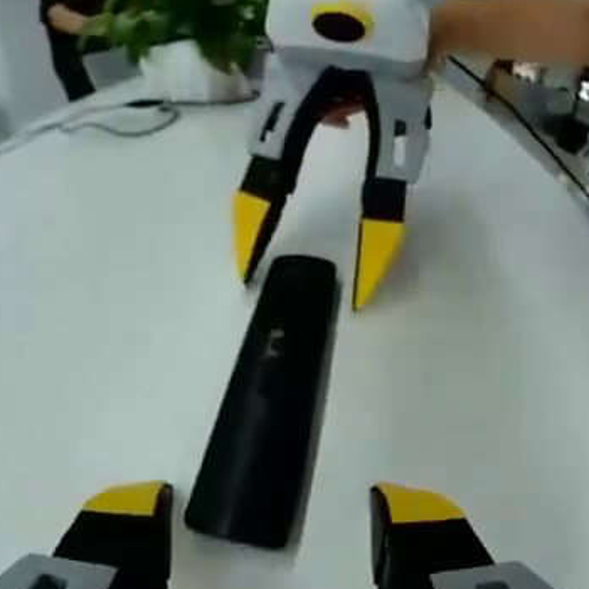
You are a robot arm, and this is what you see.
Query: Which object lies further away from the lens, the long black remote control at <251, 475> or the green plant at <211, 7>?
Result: That's the green plant.
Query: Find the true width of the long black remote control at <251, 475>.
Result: 3.9cm or so.
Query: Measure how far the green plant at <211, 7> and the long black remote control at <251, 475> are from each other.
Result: Best guess: 58.1cm.
